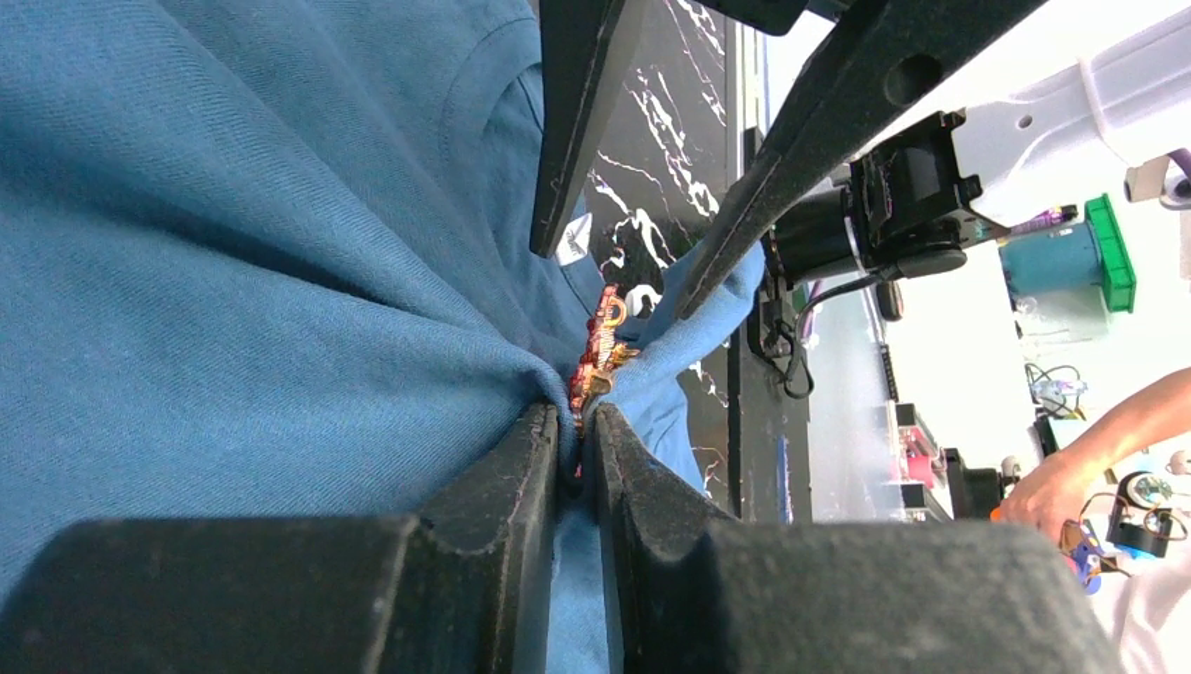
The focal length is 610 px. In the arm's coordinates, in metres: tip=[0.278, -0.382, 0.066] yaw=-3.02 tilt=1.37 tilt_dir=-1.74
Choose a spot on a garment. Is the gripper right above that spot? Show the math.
Garment: pixel (291, 323)
Going straight down, the gripper lands at: (574, 414)
Error right in the picture ~ -0.060 m
Error up in the picture ~ 0.011 m
Picture right, in the arm's axes = (cos(yaw), sin(yaw)) = (cos(-3.02), sin(-3.02)) = (-0.993, -0.121)
Picture up, in the arm's axes = (-sin(yaw), cos(yaw)) = (0.121, -0.993)
Move = error right * picture right + error up * picture up = -0.060 * (-0.993, -0.121) + 0.011 * (0.121, -0.993) = (0.061, -0.004) m
Goal = tip + move = (0.278, -0.382) + (0.061, -0.004) = (0.339, -0.386) m
Length of the move = sqrt(0.061**2 + (-0.004)**2) = 0.061 m
Lined up (within 0.02 m)? 0.061 >= 0.02, so no
